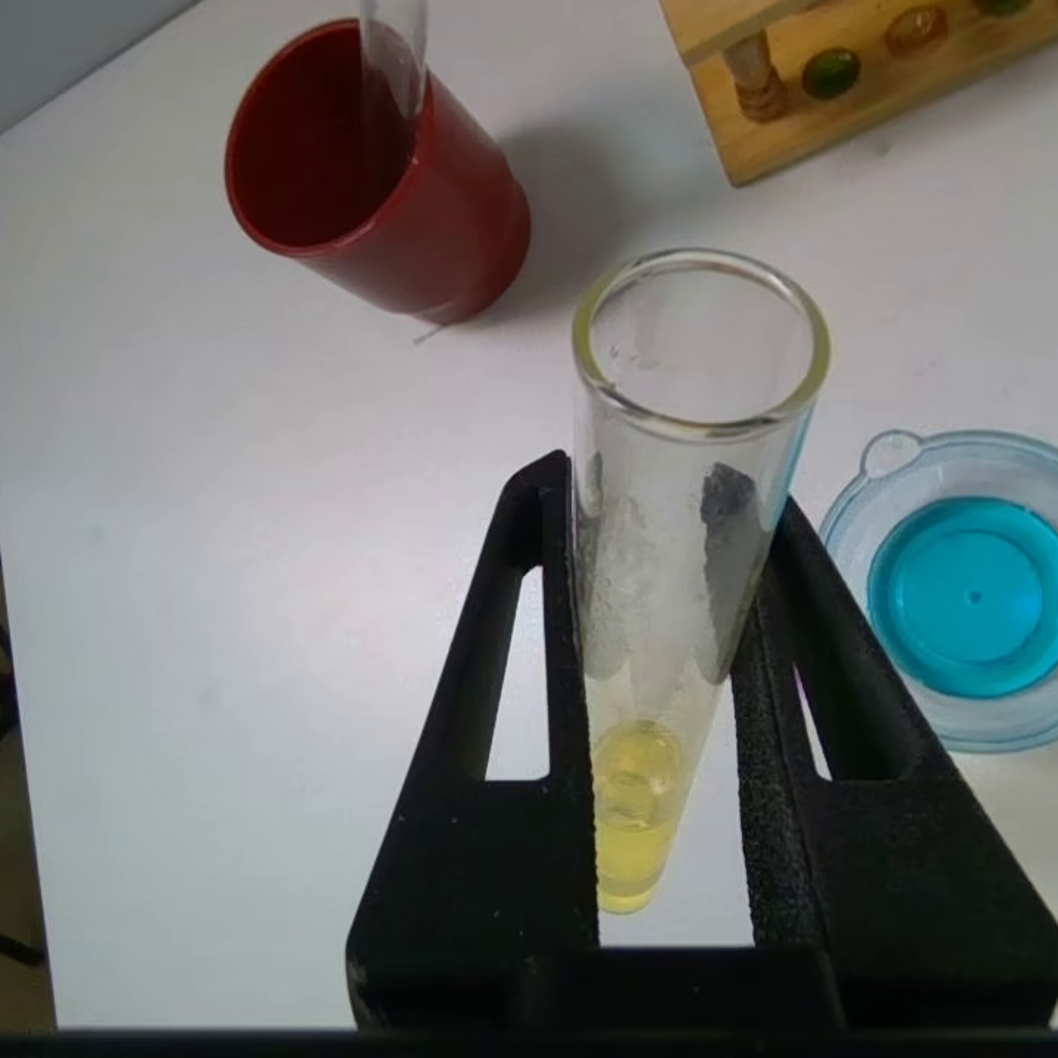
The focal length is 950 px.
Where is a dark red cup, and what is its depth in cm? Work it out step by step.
Position in the image: (418, 247)
Edges: (247, 92), (516, 274)
Span in pixels = √((516 − 247)² + (274 − 92)²) = 325 px
Real span ≈ 11.3 cm
Distance from the camera = focal length × real span / span in pixels = 950 × 11.3 / 325 = 33.0 cm
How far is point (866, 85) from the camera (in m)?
0.325
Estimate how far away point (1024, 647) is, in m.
0.289
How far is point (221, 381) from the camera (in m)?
0.435
